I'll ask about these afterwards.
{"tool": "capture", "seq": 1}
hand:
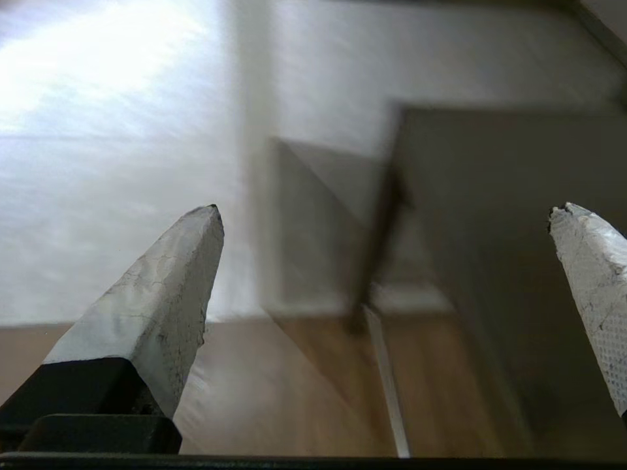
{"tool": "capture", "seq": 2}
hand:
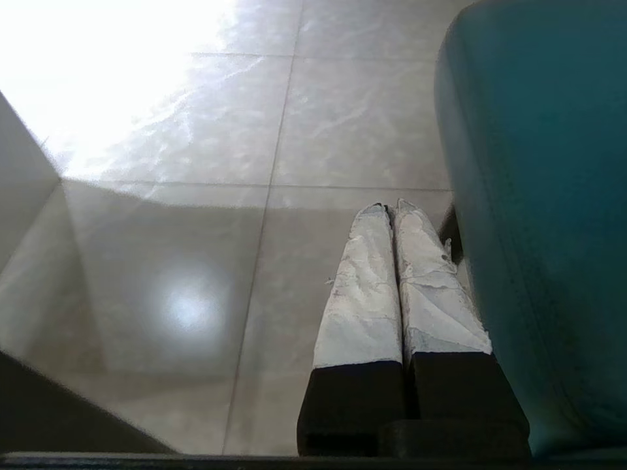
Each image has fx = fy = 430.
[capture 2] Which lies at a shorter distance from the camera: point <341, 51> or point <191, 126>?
Point <191, 126>
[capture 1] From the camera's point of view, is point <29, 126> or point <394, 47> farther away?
Point <394, 47>
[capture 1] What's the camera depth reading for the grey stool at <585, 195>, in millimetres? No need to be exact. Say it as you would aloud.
Three hundred eighty-eight millimetres
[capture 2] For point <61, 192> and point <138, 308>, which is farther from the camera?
Point <61, 192>
